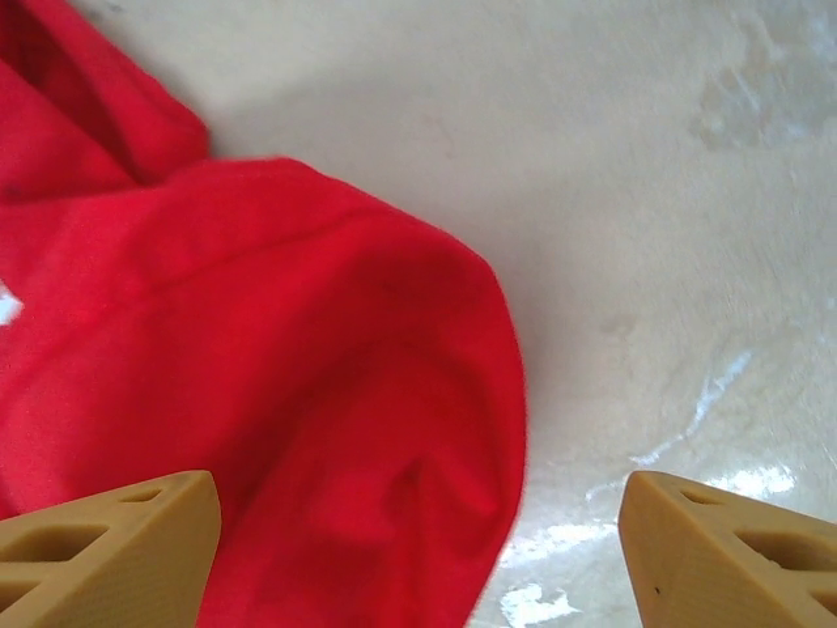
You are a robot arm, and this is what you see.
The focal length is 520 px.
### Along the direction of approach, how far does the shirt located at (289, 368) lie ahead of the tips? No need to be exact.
0.03 meters.

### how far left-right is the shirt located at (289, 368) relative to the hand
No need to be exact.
0.03 meters to the left, more or less.

